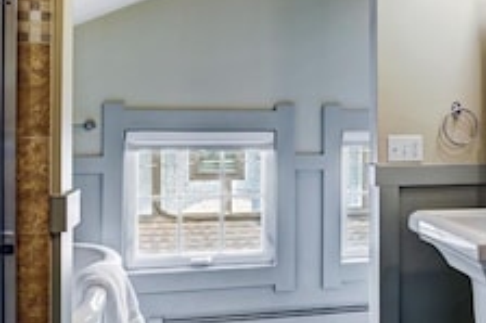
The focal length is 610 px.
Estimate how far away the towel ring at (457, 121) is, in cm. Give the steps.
Endpoints: (458, 100), (458, 149)
Actual span: about 22.3 cm
Span in the image = 149 - 100 = 49 px
Distance from the camera = focal length * actual span / span in the image = 610 * 22.3 / 49 = 277.6 cm
